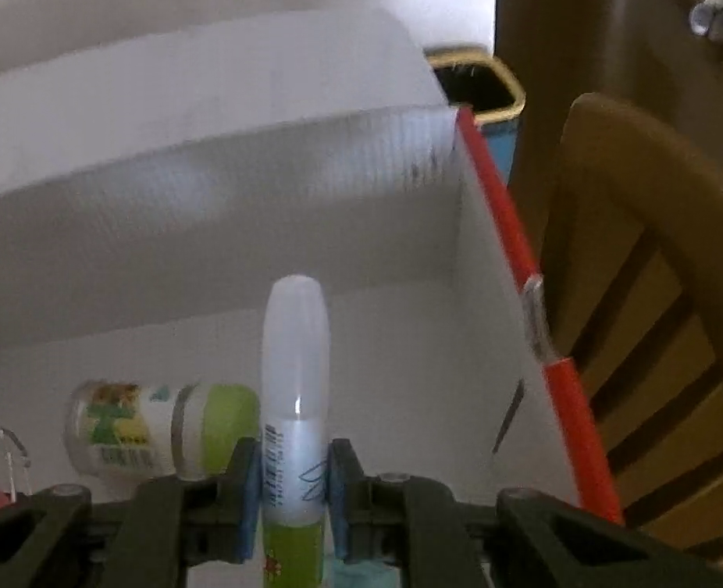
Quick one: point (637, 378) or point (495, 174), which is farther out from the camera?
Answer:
point (637, 378)
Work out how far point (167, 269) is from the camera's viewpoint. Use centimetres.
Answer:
about 26.6 cm
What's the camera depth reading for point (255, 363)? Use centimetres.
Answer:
about 27.7 cm
